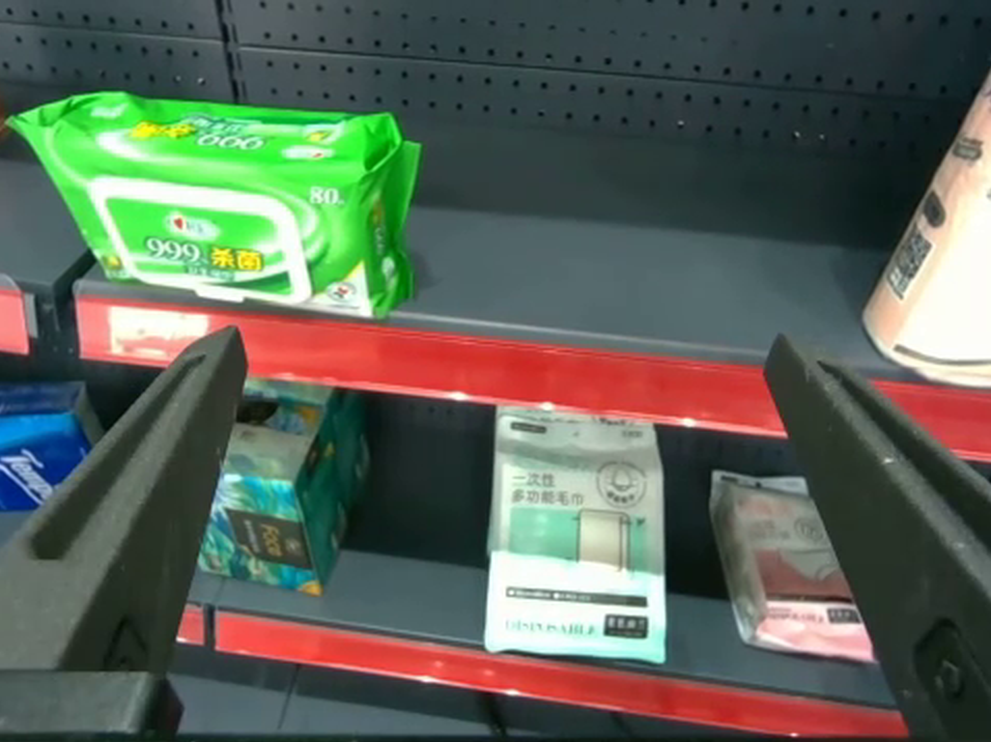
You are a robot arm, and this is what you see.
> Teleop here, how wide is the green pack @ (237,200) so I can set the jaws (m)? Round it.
0.10 m
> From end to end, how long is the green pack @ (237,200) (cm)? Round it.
17 cm
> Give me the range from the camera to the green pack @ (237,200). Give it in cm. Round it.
32 cm
